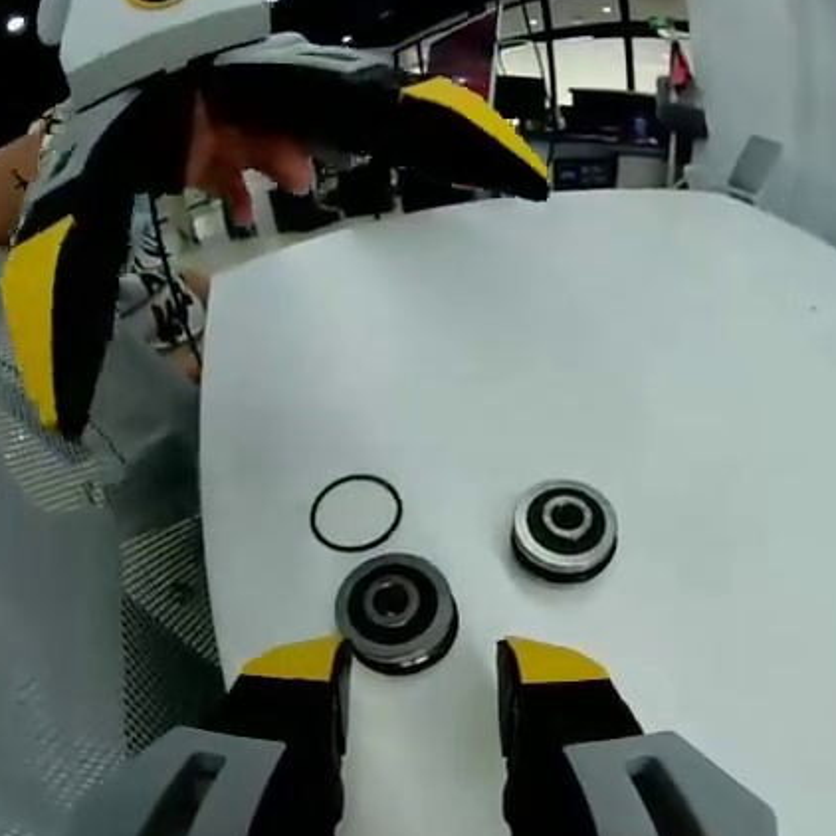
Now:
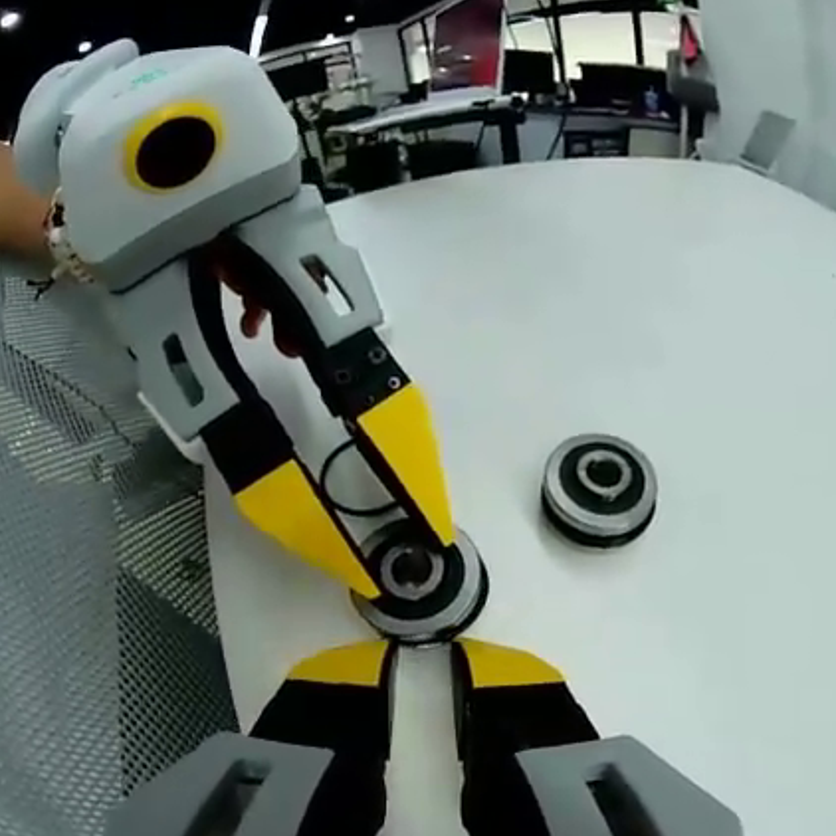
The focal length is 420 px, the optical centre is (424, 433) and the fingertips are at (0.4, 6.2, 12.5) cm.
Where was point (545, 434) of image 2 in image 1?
[517, 478]
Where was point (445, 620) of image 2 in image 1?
[418, 649]
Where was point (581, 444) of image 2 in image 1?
[547, 490]
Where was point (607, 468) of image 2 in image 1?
[570, 512]
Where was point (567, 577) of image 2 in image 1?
[534, 609]
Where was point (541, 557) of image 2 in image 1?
[510, 592]
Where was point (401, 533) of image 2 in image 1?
[382, 568]
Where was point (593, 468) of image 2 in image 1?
[557, 512]
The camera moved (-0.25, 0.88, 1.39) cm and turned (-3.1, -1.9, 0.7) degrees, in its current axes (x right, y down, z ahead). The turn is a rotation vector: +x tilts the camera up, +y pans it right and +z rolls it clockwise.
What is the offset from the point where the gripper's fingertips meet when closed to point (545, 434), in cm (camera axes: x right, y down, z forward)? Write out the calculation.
In image 1: (517, 478)
Lens distortion: small
Without the rotation = (517, 478) rotated by (3.1, 1.9, -0.7) degrees = (532, 454)
Parallax in y = 454 - 434 = 20 px
Pixels from centre = 454 - 433 = 21 px
Depth = (focal length * move down - pixels from centre * move ahead) / parallax = (420 * 0.88 - 21 * 1.39) / 20 = (369.6 - 29.19) / 20 = 340.41 / 20 = 17.0 cm
Right of the camera ≈ 5.1 cm
Down from the camera ≈ 0.0 cm
From the fingertips = (right, down, depth) - fingertips = (5.1, 0.0, 17.0) - (0.4, 6.2, 12.5) = (4.7, -6.2, 4.5) cm
Would the fingertips close on that exact spot? no
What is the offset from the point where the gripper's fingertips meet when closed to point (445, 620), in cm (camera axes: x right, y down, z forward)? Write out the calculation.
In image 1: (418, 649)
Lens distortion: noticeable, but triangulation still works here
Without the rotation = (418, 649) rotated by (3.1, 1.9, -0.7) degrees = (434, 621)
Parallax in x = 434 - 445 = -11 px
Pixels from centre = 434 - 424 = 10 px
Depth = (focal length * move right - pixels from centre * move ahead) / parallax = (420 * (-0.25) - 10 * 1.39) / (-11) = (-105 - 13.9) / (-11) = -118.9 / (-11) = 10.8 cm
Right of the camera ≈ 0.6 cm
Down from the camera ≈ 5.2 cm
From the fingertips = (right, down, depth) - fingertips = (0.6, 5.2, 10.8) - (0.4, 6.2, 12.5) = (0.2, -1.0, -1.7) cm
Would the fingertips close on that exact spot? yes
